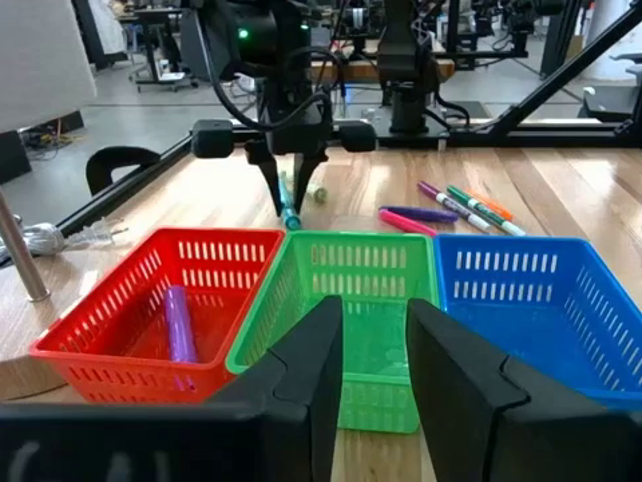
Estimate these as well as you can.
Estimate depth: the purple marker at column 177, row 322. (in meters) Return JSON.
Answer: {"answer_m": 0.316}
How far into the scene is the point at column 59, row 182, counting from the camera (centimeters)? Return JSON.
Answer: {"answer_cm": 247.4}
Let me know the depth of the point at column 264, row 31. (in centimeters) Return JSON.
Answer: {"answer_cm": 37.3}
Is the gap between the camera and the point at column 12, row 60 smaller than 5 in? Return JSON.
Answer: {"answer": false}
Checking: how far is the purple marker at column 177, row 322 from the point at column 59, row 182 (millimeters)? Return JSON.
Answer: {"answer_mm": 2574}
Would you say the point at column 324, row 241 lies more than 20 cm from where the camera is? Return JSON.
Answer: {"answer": true}
